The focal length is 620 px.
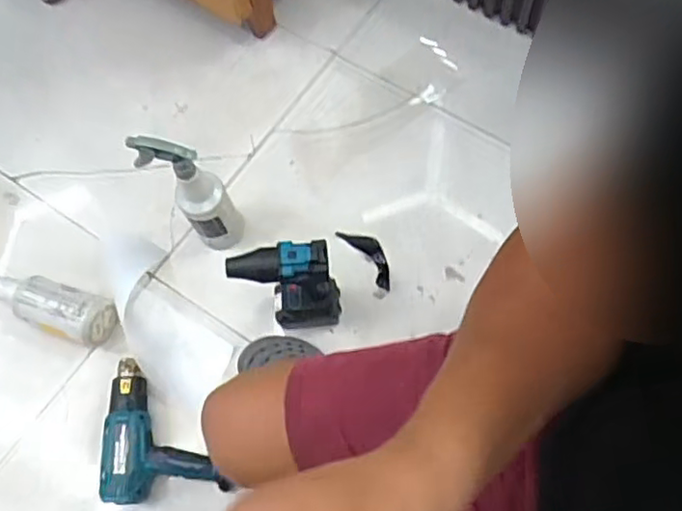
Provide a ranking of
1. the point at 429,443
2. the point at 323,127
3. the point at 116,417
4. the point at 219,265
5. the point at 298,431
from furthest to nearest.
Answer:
1. the point at 323,127
2. the point at 219,265
3. the point at 116,417
4. the point at 298,431
5. the point at 429,443

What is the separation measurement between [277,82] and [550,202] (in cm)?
101.0

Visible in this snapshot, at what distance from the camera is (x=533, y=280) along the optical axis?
364mm

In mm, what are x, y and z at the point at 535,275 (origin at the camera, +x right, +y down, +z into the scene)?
(116, 12, 366)

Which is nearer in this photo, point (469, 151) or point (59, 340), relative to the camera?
point (59, 340)

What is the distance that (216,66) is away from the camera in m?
1.441

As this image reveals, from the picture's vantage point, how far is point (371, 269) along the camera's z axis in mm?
1131

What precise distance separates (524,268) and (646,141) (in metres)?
0.103

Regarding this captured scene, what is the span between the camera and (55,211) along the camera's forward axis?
1.220 meters

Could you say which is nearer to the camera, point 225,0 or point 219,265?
point 219,265

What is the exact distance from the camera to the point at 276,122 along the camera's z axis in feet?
4.135

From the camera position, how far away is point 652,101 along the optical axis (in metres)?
0.348

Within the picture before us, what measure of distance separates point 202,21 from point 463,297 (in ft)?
2.761

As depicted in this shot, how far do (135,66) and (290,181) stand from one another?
1.698 ft

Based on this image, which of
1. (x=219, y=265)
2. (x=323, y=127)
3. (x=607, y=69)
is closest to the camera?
(x=607, y=69)

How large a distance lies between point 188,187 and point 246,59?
0.447 m

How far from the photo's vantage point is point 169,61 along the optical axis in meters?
1.426

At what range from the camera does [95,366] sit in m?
1.093

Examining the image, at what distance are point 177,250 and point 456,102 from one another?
2.041 ft

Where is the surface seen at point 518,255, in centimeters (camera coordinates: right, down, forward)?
(11.0, 0.0, 38.3)

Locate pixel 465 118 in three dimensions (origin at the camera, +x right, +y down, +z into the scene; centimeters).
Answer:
(25.2, -27.8, 125.4)

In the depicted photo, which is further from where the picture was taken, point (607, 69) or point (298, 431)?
point (298, 431)

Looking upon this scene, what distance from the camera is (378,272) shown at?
112.7cm
